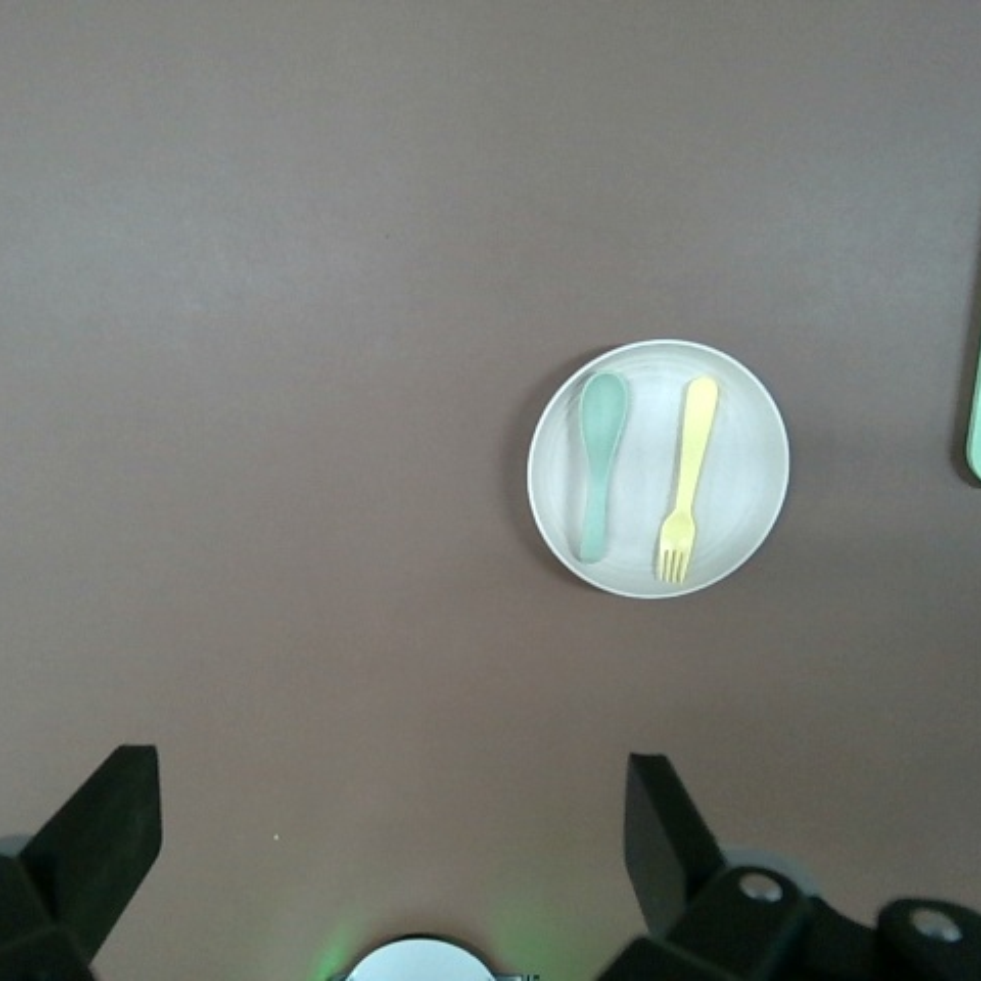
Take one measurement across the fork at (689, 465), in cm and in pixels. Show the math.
Physical span ~ 16.1 cm
Edge pixels: (669, 580), (706, 377)
Apparent span = sqrt((706 - 669)**2 + (580 - 377)**2) = 206 px
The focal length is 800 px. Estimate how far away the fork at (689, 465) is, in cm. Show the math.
Distance = focal length * physical span / apparent span = 800 * 16.1 / 206 = 62.5 cm
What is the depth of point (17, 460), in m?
0.619
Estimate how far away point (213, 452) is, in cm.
61.9
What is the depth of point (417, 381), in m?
0.610
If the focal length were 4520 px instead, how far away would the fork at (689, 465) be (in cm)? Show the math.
Distance = focal length * physical span / apparent span = 4520 * 16.1 / 206 = 353.3 cm
